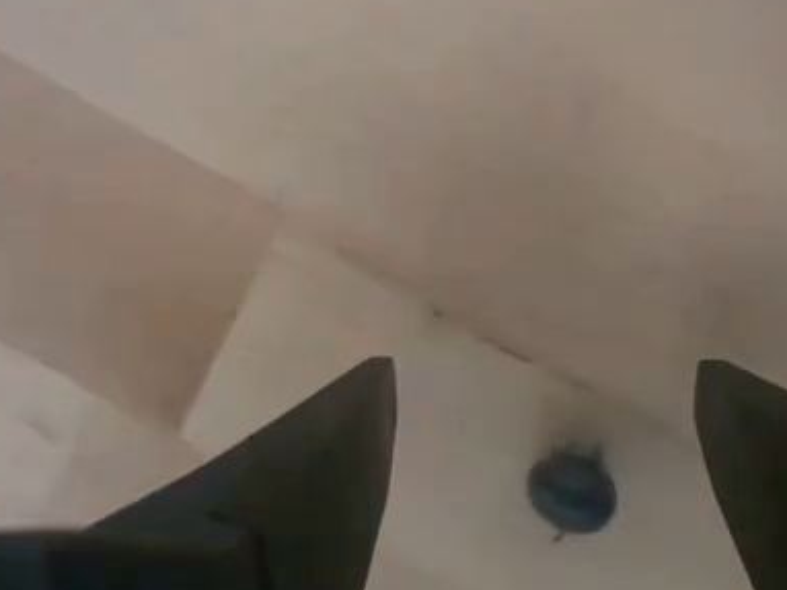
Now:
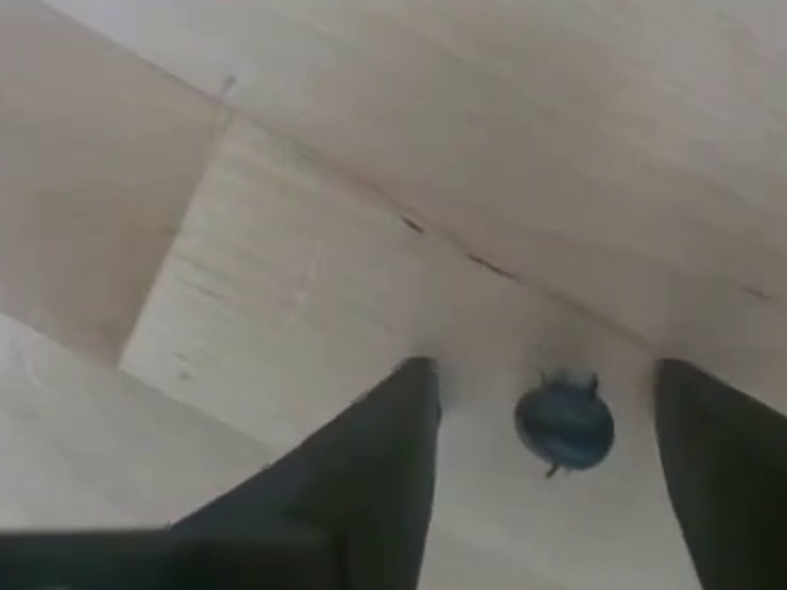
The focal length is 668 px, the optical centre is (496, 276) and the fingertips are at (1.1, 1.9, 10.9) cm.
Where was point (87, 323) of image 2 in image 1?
[153, 397]
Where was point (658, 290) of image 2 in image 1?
[659, 371]
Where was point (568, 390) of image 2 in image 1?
[574, 460]
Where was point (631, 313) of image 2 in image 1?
[637, 392]
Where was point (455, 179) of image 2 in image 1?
[474, 276]
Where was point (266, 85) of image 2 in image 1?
[314, 196]
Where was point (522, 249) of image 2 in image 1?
[537, 333]
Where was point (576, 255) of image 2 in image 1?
[582, 343]
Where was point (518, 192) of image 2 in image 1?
[530, 288]
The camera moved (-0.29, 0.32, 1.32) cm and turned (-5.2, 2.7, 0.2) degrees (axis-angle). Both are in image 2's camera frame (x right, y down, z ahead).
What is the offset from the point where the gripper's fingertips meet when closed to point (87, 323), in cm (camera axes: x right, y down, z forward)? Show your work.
In image 1: (153, 397)
Lens distortion: small
Without the rotation = (153, 397) rotated by (5.2, -2.7, -0.2) degrees = (117, 339)
Disparity in x = 117 - 87 = 30 px
Pixels from centre = 117 - 496 = -379 px
Depth = (focal length · move right - pixels from centre · move ahead) / disparity = (668 · (-0.29) - (-379) · 1.32) / 30 = (-193.72 - (-500.28)) / 30 = 306.56 / 30 = 10.2 cm
Right of the camera = (x - centre x) · depth / focal length = (87 - 496) · 10.2 / 668 = -6.2 cm
Down from the camera = (y - centre y) · depth / focal length = (323 - 276) · 10.2 / 668 = 0.7 cm
From the fingertips = (right, down, depth) - fingertips = (-6.2, 0.7, 10.2) - (1.1, 1.9, 10.9) = (-7.3, -1.2, -0.7) cm
Is that point where the fingertips would close? no
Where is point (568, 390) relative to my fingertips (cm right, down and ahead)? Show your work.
In image 1: (574, 460)
Lens distortion: small
Without the rotation = (574, 460) rotated by (5.2, -2.7, -0.2) degrees = (541, 395)
Disparity in x = 541 - 568 = -27 px
Pixels from centre = 541 - 496 = 45 px
Depth = (focal length · move right - pixels from centre · move ahead) / disparity = (668 · (-0.29) - 45 · 1.32) / (-27) = (-193.72 - 59.4) / (-27) = -253.12 / (-27) = 9.4 cm
Right of the camera = (x - centre x) · depth / focal length = (568 - 496) · 9.4 / 668 = 1.0 cm
Down from the camera = (y - centre y) · depth / focal length = (390 - 276) · 9.4 / 668 = 1.6 cm
From the fingertips = (right, down, depth) - fingertips = (1.0, 1.6, 9.4) - (1.1, 1.9, 10.9) = (-0.1, -0.3, -1.5) cm
Is that point where the fingertips would close? yes
